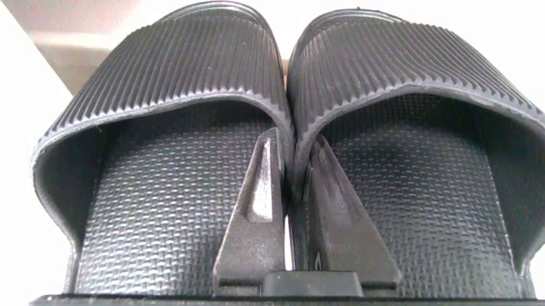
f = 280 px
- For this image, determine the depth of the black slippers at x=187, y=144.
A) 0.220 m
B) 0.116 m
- A)
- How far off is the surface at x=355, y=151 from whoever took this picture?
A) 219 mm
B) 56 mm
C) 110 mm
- A)
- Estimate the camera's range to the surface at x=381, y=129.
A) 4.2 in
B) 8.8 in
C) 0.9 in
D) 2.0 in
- B)
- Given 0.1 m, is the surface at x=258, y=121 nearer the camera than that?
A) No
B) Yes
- A)
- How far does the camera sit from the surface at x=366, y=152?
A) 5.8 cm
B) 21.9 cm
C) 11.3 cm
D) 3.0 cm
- B)
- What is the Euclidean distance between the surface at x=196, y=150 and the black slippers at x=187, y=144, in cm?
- 0.8 cm.
